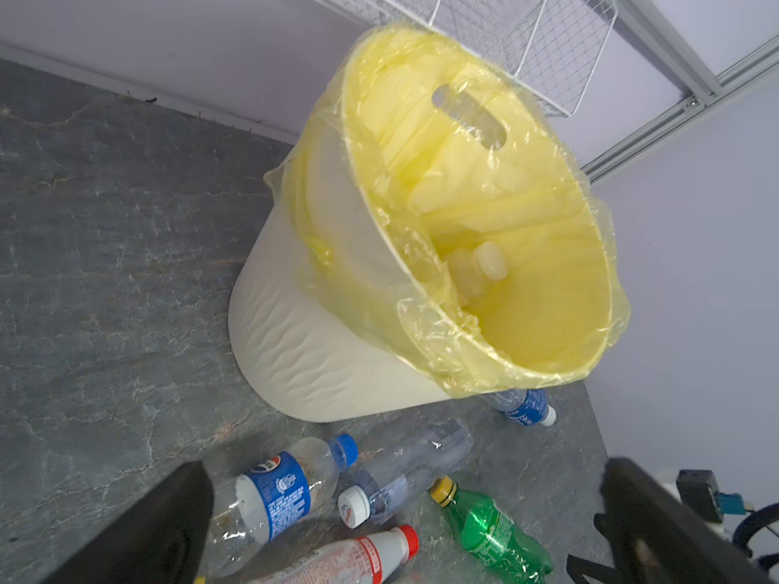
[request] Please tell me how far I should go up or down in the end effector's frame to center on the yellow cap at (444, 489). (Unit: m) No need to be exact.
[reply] The gripper should go 0.35 m down.
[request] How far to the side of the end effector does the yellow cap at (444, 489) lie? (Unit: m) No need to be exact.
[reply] Probably 0.06 m to the right.
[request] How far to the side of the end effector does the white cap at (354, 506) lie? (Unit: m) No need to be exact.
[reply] Probably 0.04 m to the left.
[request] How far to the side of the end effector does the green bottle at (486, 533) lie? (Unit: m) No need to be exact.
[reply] Probably 0.10 m to the right.
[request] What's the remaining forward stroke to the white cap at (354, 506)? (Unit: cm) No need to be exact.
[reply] 19 cm or so.
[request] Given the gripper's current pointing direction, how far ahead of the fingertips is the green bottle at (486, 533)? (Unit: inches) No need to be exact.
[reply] Still 8 in.
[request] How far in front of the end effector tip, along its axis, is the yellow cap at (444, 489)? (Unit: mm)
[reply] Roughly 247 mm.
